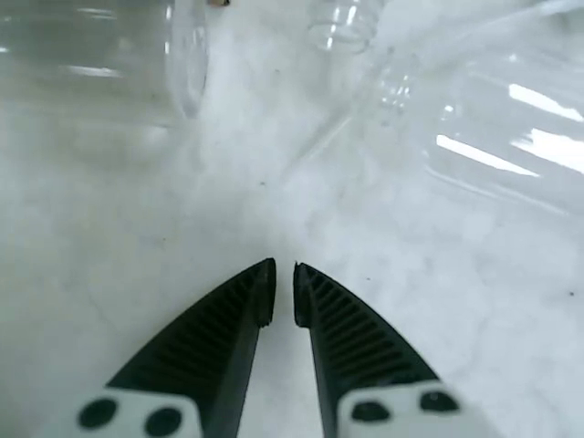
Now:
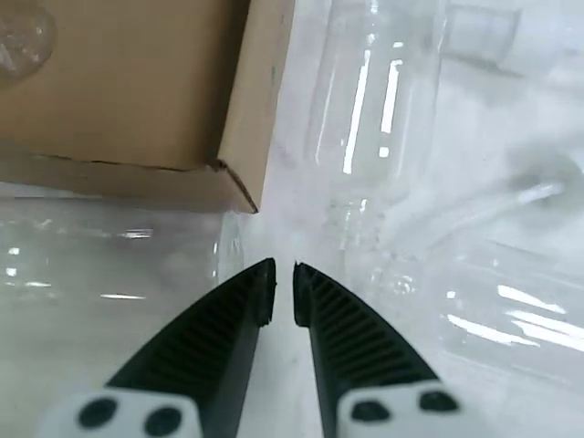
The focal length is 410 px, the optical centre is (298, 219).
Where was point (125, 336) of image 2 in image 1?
[72, 152]
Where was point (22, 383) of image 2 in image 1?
out of view
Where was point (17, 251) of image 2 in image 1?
out of view
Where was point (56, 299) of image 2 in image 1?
out of view
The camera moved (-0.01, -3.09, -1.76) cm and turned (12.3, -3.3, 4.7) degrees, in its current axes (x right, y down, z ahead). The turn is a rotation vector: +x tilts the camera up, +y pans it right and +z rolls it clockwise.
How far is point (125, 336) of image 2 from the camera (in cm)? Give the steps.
Same point in image 1: (72, 152)
Lens distortion: small
Without the rotation = (72, 152) rotated by (-12.3, 3.3, -4.7) degrees = (102, 258)
Shift in y = 258 - 336 = -78 px
Pixels from centre = 258 - 219 = 39 px
Depth = (focal length · move down - pixels from centre · move ahead) / shift = (410 · (-3.09) - 39 · (-1.76)) / (-78) = (-1266.9 - (-68.64)) / (-78) = -1198.26 / (-78) = 15.4 cm
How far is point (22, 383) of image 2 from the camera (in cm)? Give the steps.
Same point in image 1: out of view, so can't triangulate
Depth ≈ 15.5 cm
